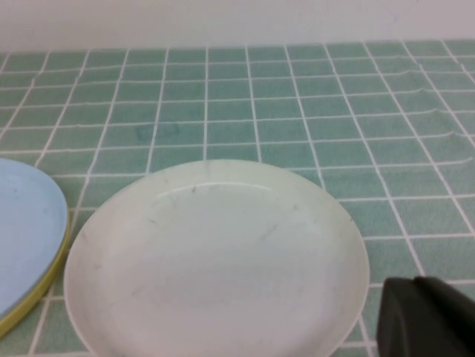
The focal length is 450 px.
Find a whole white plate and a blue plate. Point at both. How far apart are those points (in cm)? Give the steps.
Whole white plate: pixel (218, 258), depth ≈ 31.8 cm
Blue plate: pixel (33, 207), depth ≈ 35.5 cm
Gap in the image plane ≈ 15.0 cm
Depth gap = 35.5 - 31.8 = 3.7 cm
Total distance = √(gap in the image plane² + depth gap²) = √(15.0² + 3.7²) = 15.4 cm
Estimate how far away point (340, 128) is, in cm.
45.1
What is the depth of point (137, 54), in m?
0.578
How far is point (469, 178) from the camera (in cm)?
39.2
